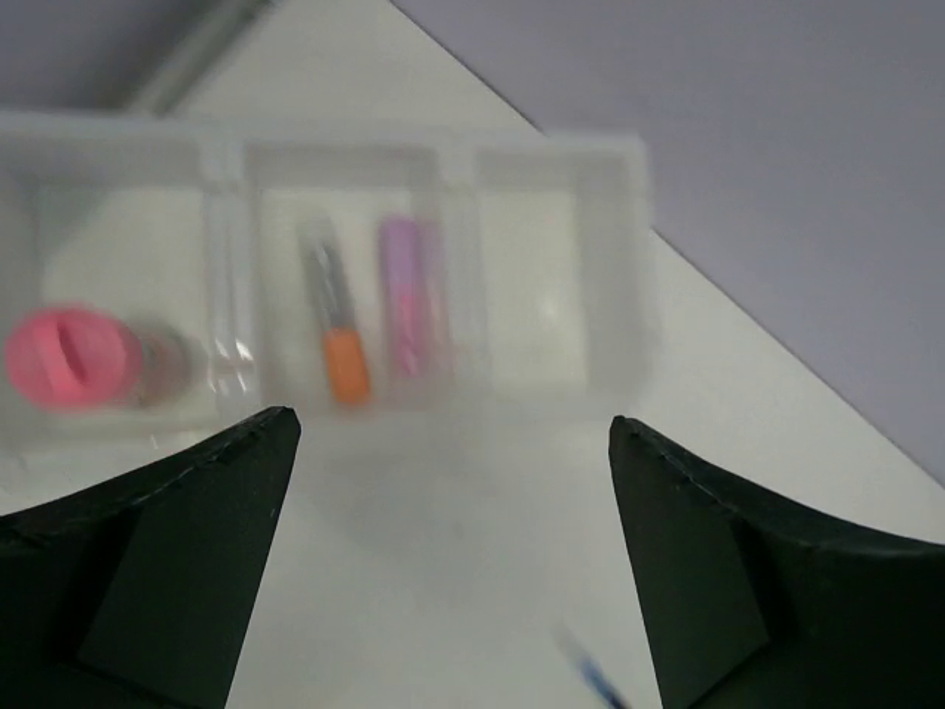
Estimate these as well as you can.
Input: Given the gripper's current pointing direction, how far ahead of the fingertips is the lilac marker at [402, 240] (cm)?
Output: 21.1 cm
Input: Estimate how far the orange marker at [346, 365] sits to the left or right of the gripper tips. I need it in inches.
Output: left: 2.9 in
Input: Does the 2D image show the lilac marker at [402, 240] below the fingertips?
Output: no
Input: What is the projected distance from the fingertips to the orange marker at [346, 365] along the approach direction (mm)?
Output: 142 mm
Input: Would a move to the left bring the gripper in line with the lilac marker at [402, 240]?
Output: yes
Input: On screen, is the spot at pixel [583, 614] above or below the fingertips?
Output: below
